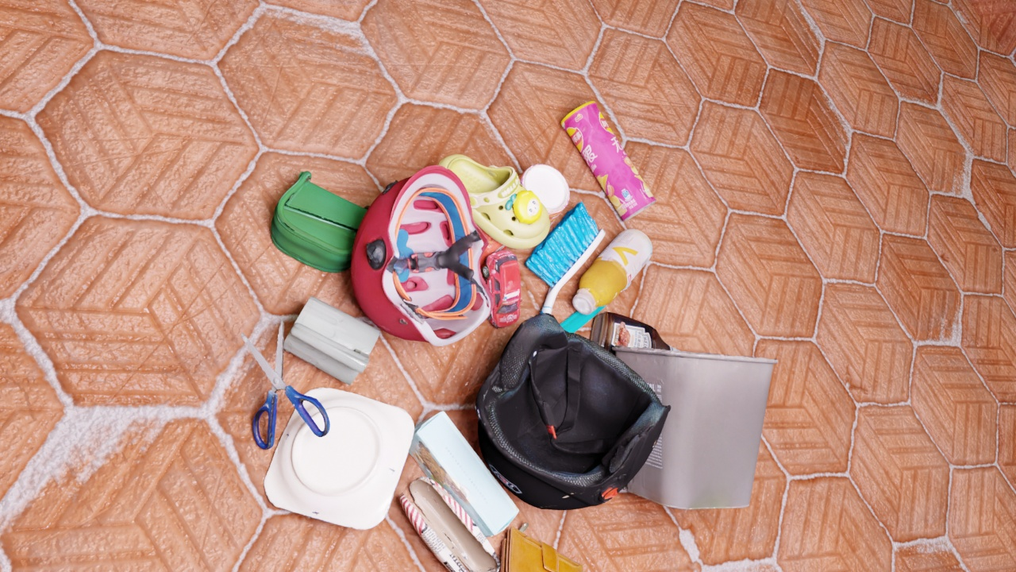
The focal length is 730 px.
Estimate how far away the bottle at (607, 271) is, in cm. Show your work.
Opposite edges: (645, 234), (578, 312)
Actual span across the view ≈ 17.0 cm
Span in pixels = sqrt((645 - 578)^2 + (312 - 234)^2) = 103 px
Distance from the camera = focal length * actual span / span in pixels = 730 * 17.0 / 103 = 120.5 cm
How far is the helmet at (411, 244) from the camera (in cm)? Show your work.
Opposite edges: (434, 165), (434, 345)
Actual span across the view ≈ 24.7 cm
Span in pixels = 345 - 165 = 180 px
Distance from the camera = focal length * actual span / span in pixels = 730 * 24.7 / 180 = 100.2 cm
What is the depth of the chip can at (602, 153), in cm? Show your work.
Opposite edges: (575, 108), (640, 211)
Actual span across the view ≈ 21.6 cm
Span in pixels = sqrt((640 - 575)^2 + (211 - 108)^2) = 122 px
Distance from the camera = focal length * actual span / span in pixels = 730 * 21.6 / 122 = 129.2 cm
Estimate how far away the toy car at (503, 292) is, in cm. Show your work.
Opposite edges: (497, 249), (510, 325)
Actual span across the view ≈ 11.6 cm
Span in pixels = sqrt((510 - 497)^2 + (325 - 249)^2) = 77 px
Distance from the camera = focal length * actual span / span in pixels = 730 * 11.6 / 77 = 110.0 cm
